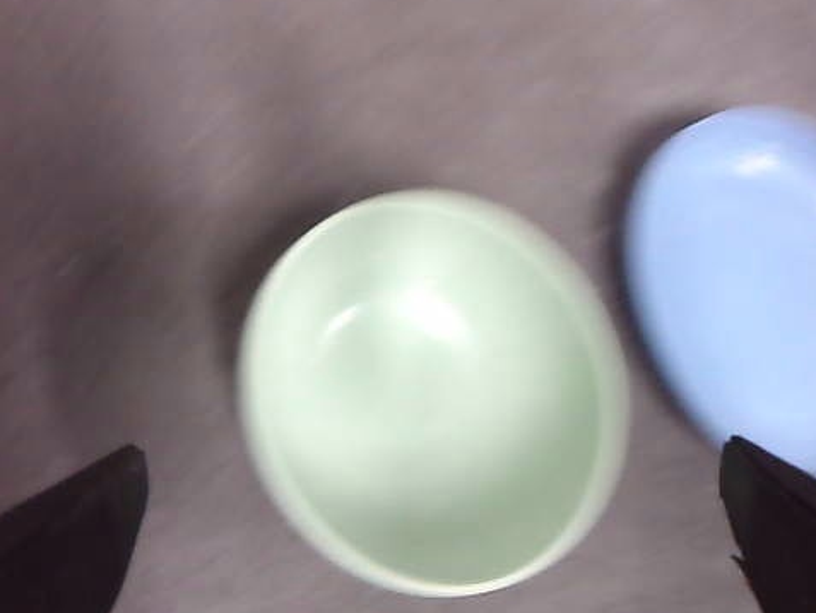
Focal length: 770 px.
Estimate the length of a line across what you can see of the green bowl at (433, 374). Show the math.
Real span: about 14.3 cm
Opposite edges: (433, 190), (433, 595)
Span in the image = 595 - 190 = 405 px
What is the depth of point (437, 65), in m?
0.377
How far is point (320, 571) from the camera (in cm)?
28.6
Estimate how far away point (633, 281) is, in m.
0.372
